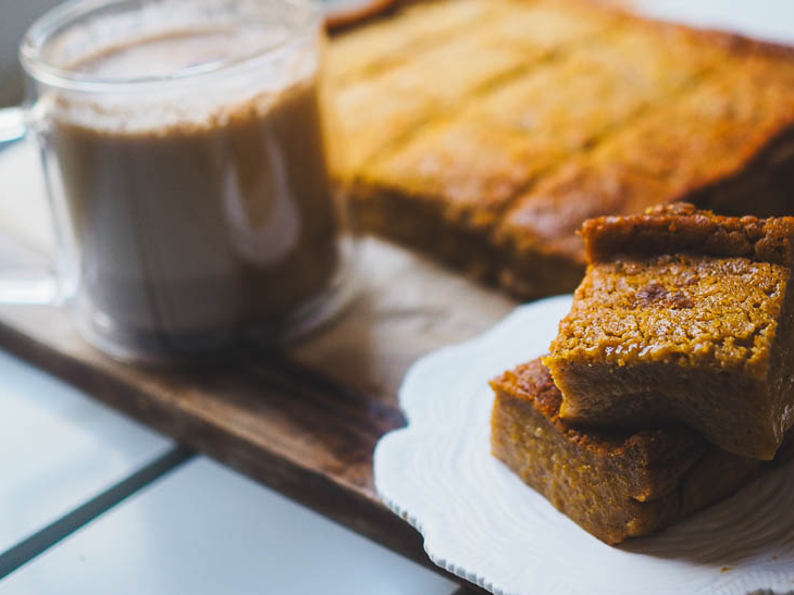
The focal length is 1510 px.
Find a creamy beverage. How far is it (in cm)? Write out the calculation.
Pixel: (196, 191)
Edges: (183, 32), (212, 345)
Apparent size = √((212 − 183)² + (345 − 32)²) = 314 px
Real size ≈ 9.5 cm
Depth = focal length × real size / apparent size = 1510 × 9.5 / 314 = 45.7 cm
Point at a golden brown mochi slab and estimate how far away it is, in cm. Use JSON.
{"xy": [720, 156], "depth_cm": 50.3}
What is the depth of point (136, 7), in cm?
47.6
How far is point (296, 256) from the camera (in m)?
0.477
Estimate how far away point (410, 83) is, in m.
0.575
